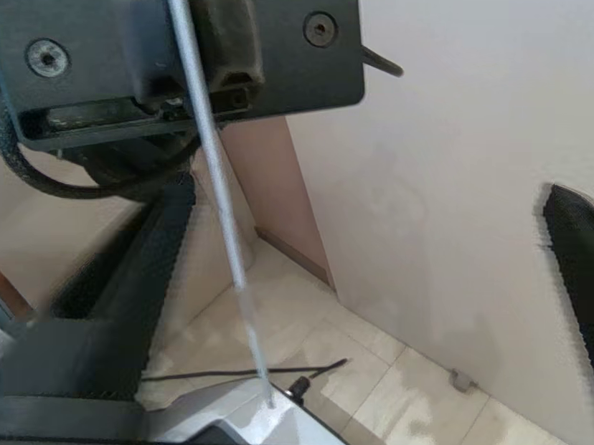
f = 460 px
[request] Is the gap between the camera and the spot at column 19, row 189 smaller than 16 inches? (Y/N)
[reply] N.
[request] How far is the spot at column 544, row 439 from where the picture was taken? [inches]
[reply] Around 29.6 inches.
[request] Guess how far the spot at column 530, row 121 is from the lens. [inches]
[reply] I'd say 14.9 inches.
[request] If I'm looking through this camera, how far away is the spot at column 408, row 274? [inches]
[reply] It's roughly 28.7 inches from the lens.
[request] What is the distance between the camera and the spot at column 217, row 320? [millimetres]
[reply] Somewhere near 1080 millimetres.
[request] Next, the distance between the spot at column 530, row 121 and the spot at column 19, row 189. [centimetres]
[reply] About 73.6 centimetres apart.
